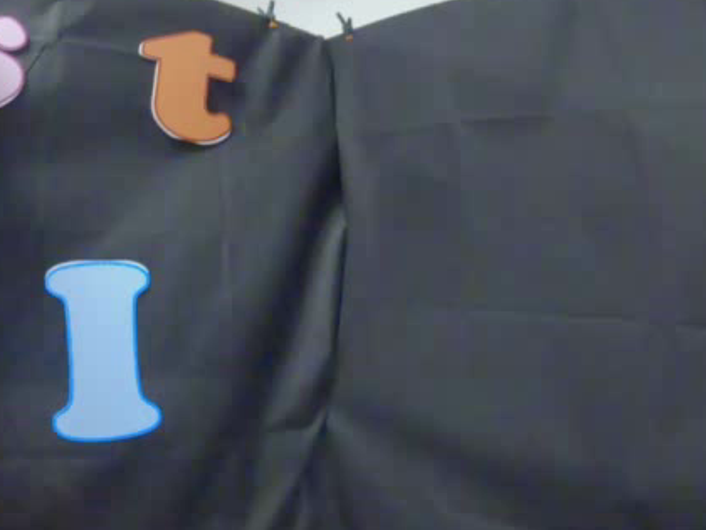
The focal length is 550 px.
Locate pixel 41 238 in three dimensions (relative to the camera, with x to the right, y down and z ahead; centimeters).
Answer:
(-45.2, -6.5, 70.8)

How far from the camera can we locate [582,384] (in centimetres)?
68.8

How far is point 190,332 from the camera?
33.08 inches

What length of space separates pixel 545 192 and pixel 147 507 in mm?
853

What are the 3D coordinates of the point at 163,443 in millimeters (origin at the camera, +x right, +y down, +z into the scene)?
(-297, 323, 775)

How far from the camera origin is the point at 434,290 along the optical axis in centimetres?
89.4

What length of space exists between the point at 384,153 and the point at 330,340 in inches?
16.38

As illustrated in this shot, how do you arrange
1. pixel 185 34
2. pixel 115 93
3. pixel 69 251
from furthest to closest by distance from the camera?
pixel 185 34 > pixel 115 93 > pixel 69 251

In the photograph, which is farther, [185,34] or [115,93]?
[185,34]

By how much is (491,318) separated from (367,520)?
17.93 inches

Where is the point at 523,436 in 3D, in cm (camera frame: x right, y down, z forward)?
(26.0, 24.9, 72.1)

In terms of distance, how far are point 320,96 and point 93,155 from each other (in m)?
0.53

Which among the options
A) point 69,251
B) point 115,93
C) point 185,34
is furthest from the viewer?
point 185,34

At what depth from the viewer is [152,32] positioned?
92.6cm

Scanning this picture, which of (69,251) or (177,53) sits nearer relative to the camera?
(69,251)

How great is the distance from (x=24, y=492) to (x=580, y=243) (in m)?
0.92

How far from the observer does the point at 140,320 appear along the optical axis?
785 millimetres

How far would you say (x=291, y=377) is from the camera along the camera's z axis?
96.0 centimetres

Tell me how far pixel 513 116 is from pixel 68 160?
724 millimetres

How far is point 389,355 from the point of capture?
3.024ft

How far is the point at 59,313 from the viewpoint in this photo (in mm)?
702

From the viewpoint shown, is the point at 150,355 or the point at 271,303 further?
the point at 271,303

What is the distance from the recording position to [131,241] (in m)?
0.80
